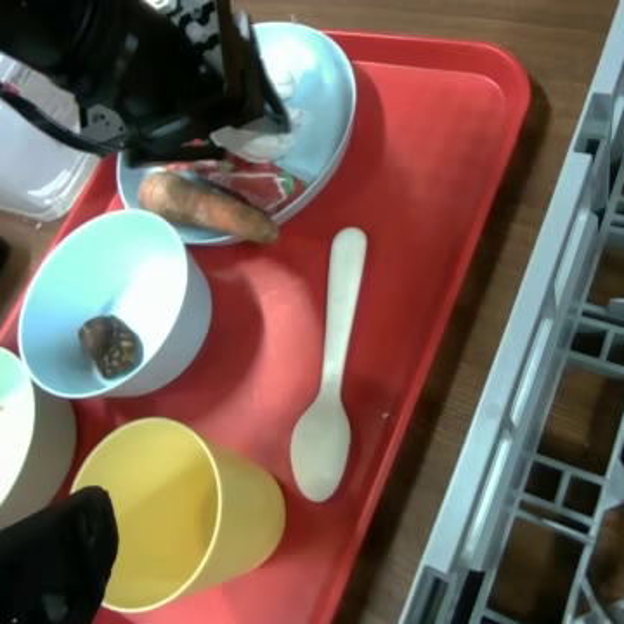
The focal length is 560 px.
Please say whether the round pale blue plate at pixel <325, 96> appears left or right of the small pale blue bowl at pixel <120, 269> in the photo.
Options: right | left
right

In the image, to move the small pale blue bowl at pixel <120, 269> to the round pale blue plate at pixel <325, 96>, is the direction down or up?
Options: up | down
up

